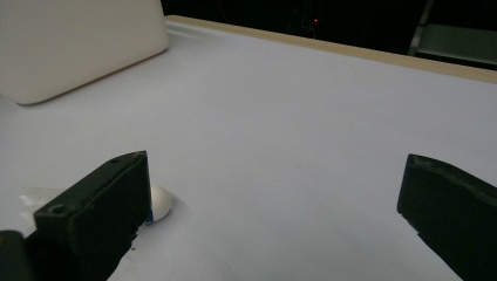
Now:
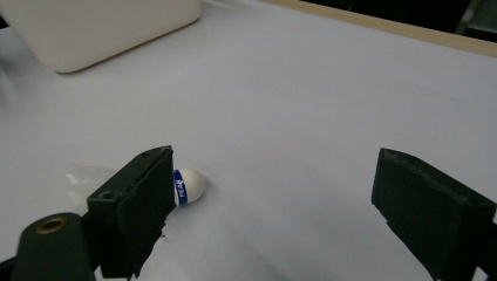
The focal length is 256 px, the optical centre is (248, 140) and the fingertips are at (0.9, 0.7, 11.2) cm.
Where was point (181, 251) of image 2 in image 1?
[145, 270]
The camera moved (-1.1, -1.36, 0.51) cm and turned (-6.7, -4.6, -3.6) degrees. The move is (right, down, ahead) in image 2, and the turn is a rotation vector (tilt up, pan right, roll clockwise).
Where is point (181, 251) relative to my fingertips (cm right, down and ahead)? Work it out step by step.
Same point in image 1: (145, 270)
Lens distortion: small
Without the rotation = (145, 270) rotated by (6.7, 4.6, 3.6) degrees = (166, 226)
Shift in y = 226 - 251 = -25 px
Pixels from centre = 226 - 140 = 86 px
Depth = (focal length * move down - pixels from centre * move ahead) / shift = (256 * (-1.36) - 86 * 0.51) / (-25) = (-348.16 - 43.86) / (-25) = -392.02 / (-25) = 15.7 cm
Right of the camera = (x - centre x) * depth / focal length = (181 - 248) * 15.7 / 256 = -4.1 cm
Down from the camera = (y - centre y) * depth / focal length = (251 - 140) * 15.7 / 256 = 6.8 cm
Offset = (right, down, depth) - fingertips = (-4.1, 6.8, 15.7) - (0.9, 0.7, 11.2) = (-5.0, 6.1, 4.5) cm
Would the fingertips close on that exact spot? no
